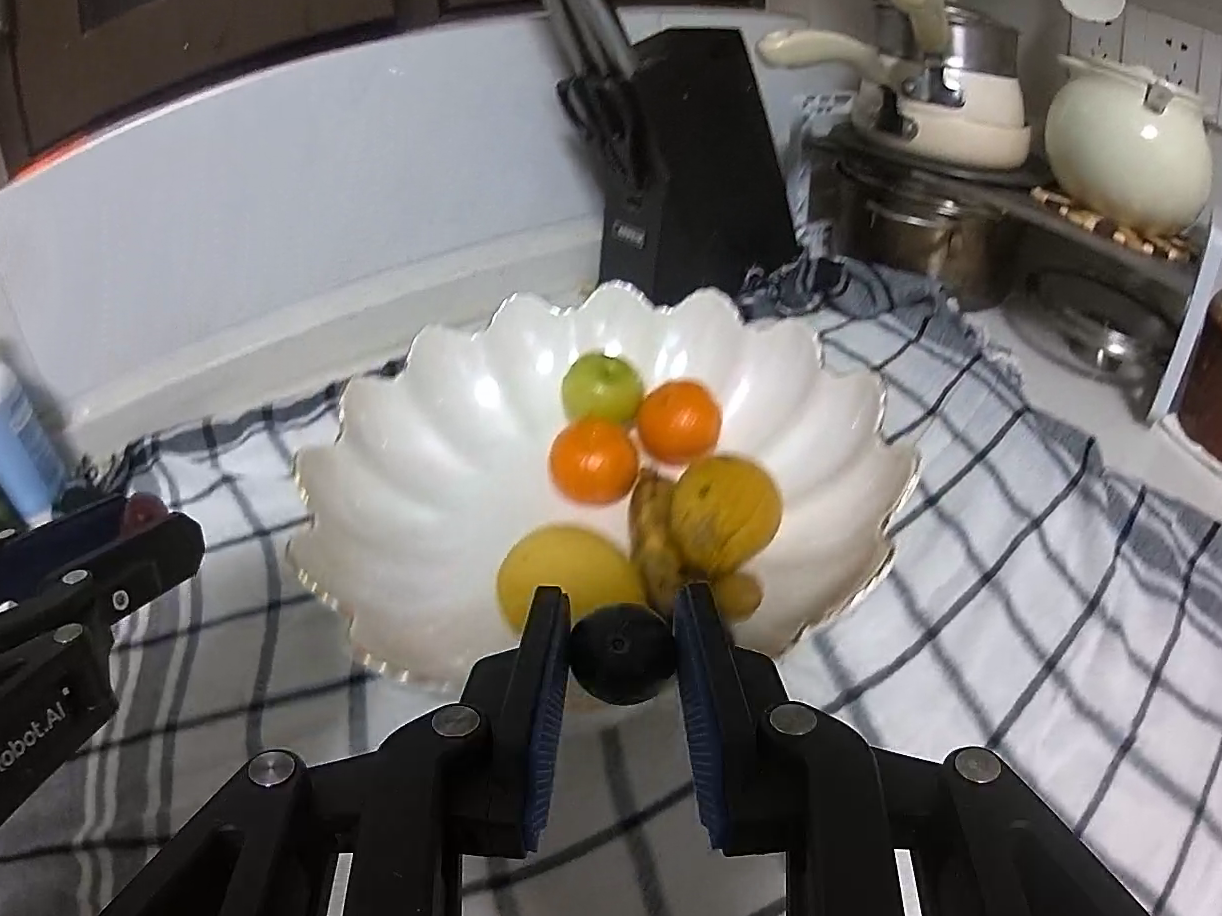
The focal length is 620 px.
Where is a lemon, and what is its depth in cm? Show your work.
Pixel: (569, 558)
Edges: (496, 588), (627, 556)
Size in pixels = sqrt((627 - 496)^2 + (588 - 556)^2) = 135 px
True size ≈ 5.2 cm
Depth = focal length * true size / size in pixels = 620 * 5.2 / 135 = 23.9 cm
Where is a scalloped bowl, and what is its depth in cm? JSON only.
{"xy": [430, 481], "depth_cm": 33.3}
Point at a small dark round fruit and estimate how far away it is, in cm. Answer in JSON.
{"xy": [619, 649], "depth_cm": 11.3}
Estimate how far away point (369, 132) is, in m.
0.40
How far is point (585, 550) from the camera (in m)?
0.23
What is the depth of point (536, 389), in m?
0.38
